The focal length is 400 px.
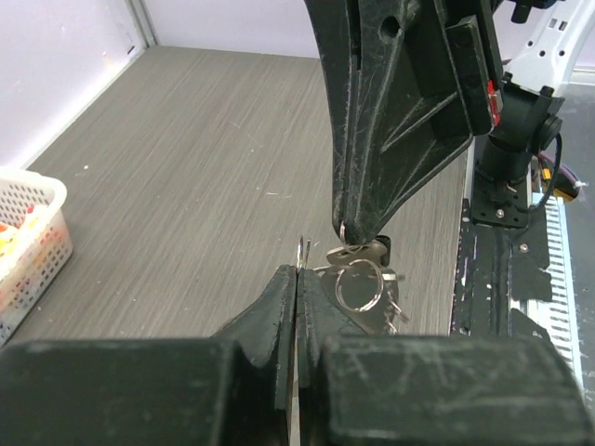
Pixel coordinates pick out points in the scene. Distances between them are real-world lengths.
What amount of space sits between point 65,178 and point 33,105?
173mm

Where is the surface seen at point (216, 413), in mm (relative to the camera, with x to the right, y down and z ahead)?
(-6, 15, 32)

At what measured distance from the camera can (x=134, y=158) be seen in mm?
678

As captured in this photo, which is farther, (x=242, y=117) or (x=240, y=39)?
(x=240, y=39)

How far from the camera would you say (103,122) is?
75.4cm

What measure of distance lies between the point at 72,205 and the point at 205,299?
0.29 m

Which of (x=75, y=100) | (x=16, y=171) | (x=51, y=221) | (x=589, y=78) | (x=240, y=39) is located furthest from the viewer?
(x=240, y=39)

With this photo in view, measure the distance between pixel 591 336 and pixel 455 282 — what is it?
14.6cm

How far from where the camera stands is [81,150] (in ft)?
2.31

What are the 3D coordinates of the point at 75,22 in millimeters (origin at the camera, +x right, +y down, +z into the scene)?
(-426, -385, 771)

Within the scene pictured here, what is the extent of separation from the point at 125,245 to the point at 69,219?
0.12m

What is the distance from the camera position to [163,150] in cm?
68.5

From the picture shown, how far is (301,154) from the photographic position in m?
0.65

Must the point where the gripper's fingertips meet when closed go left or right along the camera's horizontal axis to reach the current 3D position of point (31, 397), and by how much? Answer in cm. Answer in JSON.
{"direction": "left", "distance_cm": 2.0}

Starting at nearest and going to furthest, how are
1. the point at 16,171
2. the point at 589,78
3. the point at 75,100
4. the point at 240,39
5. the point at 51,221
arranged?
1. the point at 51,221
2. the point at 16,171
3. the point at 589,78
4. the point at 75,100
5. the point at 240,39

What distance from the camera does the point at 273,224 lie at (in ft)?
1.83

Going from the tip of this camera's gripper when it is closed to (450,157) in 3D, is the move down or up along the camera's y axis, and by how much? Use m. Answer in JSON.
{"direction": "up", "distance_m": 0.048}

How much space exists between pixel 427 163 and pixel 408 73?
0.04 metres

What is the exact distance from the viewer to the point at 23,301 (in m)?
0.48

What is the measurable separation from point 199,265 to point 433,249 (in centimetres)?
30.3

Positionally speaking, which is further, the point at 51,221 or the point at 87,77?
the point at 87,77

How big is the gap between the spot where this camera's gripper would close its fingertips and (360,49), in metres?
0.09

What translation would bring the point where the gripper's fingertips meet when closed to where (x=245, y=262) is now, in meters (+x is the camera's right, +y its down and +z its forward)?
(-0.066, 0.033, 0.375)

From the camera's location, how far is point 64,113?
2.519 ft

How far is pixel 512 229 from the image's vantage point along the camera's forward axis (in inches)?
20.20

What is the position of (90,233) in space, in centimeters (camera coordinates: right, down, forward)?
(-29.9, 1.6, 58.0)

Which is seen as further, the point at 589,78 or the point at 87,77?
the point at 87,77
